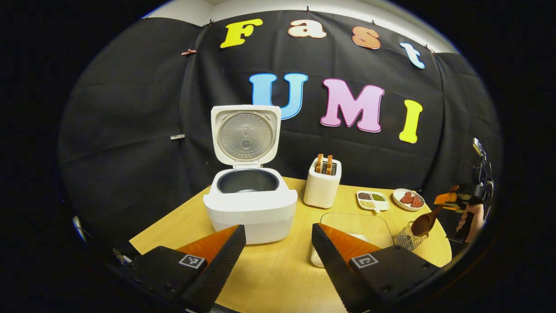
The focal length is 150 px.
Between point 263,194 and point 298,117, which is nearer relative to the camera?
point 263,194

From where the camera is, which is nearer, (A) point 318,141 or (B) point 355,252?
(B) point 355,252

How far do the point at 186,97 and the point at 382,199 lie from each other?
51.50 inches

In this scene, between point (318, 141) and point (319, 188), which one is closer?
point (319, 188)

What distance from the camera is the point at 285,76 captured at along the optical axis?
0.69 meters

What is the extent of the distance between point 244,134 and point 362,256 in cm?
49.8

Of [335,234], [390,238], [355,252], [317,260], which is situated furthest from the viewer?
[390,238]

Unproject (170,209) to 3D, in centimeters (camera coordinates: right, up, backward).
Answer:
(-75.4, -41.9, -77.8)

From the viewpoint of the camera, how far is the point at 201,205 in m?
0.51

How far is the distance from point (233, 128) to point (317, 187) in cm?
37.8

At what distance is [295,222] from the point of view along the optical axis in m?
0.47

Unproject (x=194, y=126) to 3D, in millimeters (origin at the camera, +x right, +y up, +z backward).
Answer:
(-549, 224, -857)

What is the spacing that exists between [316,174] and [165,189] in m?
0.93

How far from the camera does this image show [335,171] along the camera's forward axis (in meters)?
0.54

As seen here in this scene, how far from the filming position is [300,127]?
0.76m

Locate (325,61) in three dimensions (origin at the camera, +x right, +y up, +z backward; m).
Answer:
(0.253, 0.573, -0.615)

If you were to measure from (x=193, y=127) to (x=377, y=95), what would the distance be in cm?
112.5

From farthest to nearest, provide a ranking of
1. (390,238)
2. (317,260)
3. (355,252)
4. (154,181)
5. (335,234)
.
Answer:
(154,181), (390,238), (317,260), (335,234), (355,252)

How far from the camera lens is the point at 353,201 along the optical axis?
0.59 metres

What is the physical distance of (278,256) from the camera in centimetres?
31.9

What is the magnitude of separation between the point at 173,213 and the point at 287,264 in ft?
1.48

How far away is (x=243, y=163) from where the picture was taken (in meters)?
0.55

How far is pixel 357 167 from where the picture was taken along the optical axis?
72.5cm
